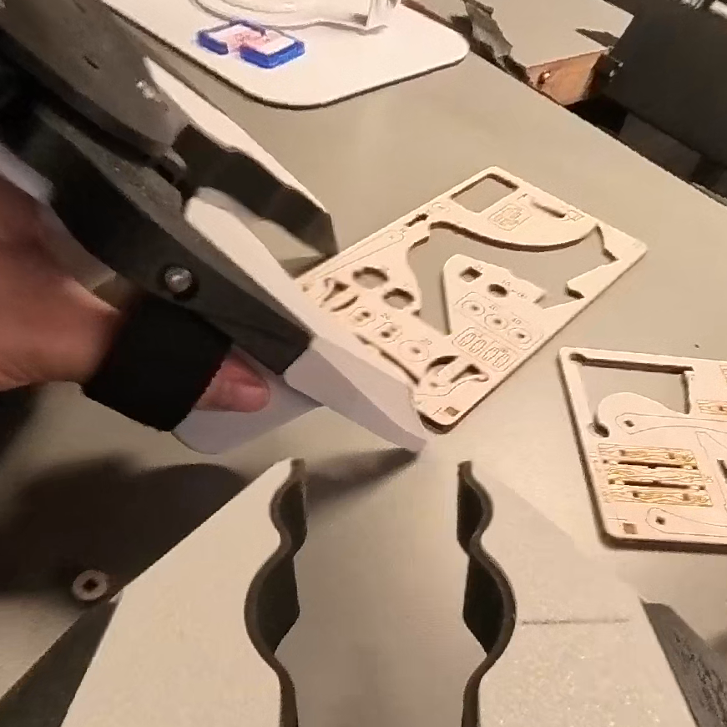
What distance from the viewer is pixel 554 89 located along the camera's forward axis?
1.673 feet

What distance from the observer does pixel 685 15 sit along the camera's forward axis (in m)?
0.498

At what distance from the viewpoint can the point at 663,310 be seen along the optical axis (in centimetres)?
30.0

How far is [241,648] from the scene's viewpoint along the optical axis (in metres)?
0.081

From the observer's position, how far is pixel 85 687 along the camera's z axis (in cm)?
7.5

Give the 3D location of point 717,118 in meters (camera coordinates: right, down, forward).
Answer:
(0.228, -0.148, 0.475)

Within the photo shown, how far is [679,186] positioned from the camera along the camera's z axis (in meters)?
0.387

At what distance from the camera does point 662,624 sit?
0.084 metres

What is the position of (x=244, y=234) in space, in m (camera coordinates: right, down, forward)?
(-0.030, -0.029, 0.184)

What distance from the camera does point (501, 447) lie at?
0.748 feet

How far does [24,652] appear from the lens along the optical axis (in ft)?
0.516
